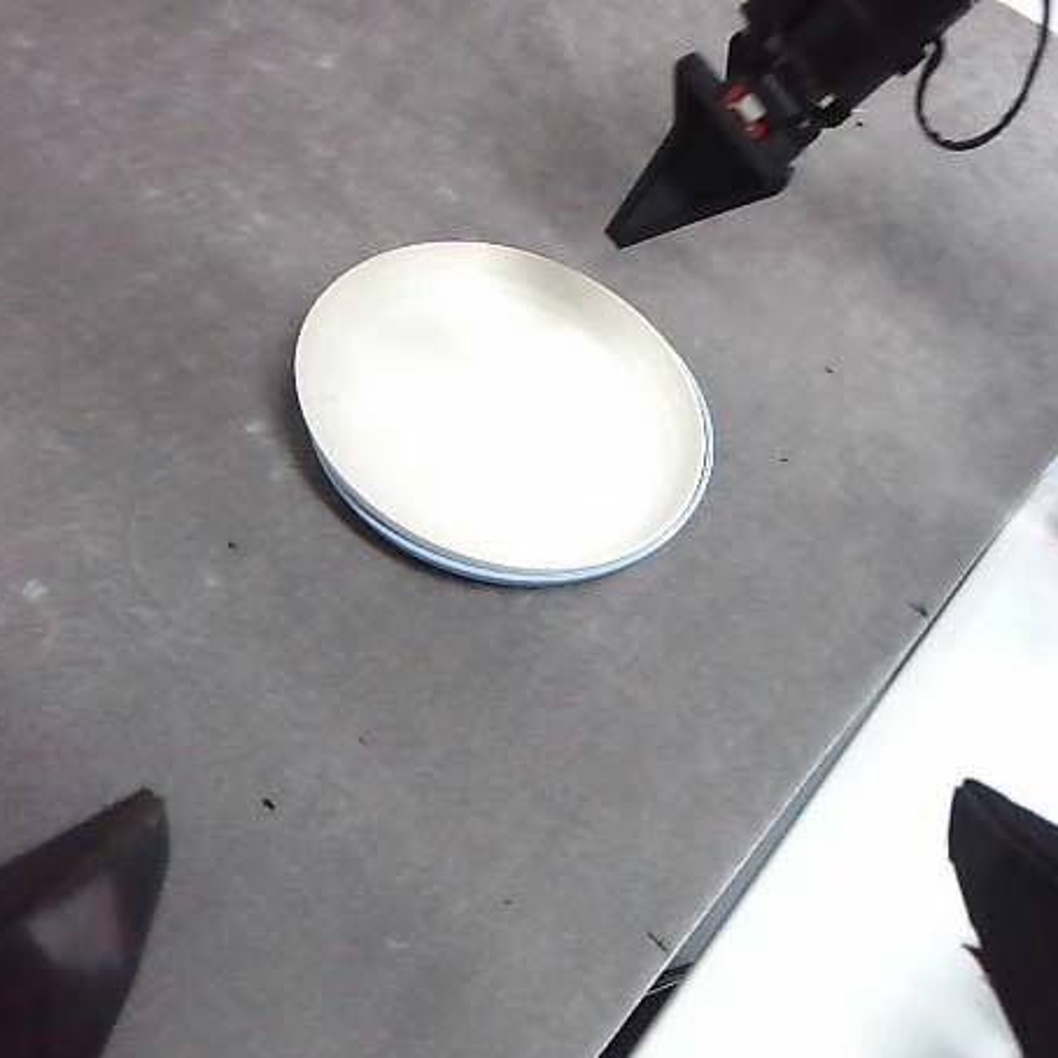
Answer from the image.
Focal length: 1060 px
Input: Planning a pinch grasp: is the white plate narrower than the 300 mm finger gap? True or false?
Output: True
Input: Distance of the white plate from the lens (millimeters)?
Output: 534
